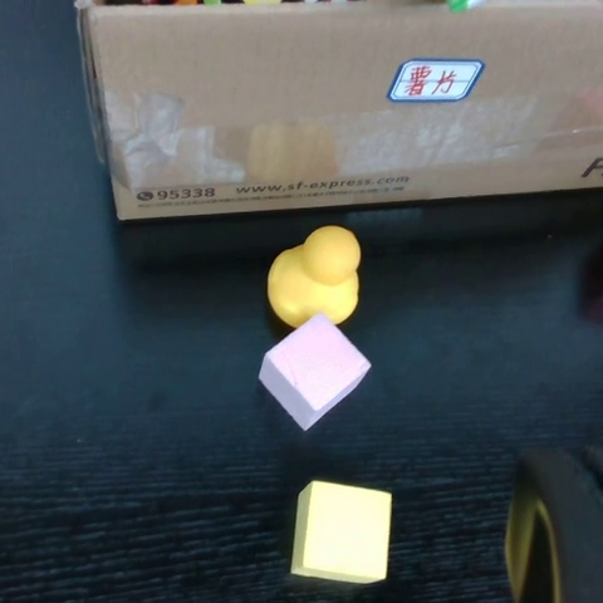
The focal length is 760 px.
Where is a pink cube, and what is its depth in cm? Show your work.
Location: (314, 368)
Edge pixels: (276, 400), (347, 338)
Size in the image = sqrt((347 - 276)**2 + (400 - 338)**2) = 94 px
Physical size ~ 4.8 cm
Distance from the camera = focal length * physical size / size in the image = 760 * 4.8 / 94 = 38.8 cm
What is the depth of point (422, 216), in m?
0.44
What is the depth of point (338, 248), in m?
0.37
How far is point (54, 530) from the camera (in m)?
0.35
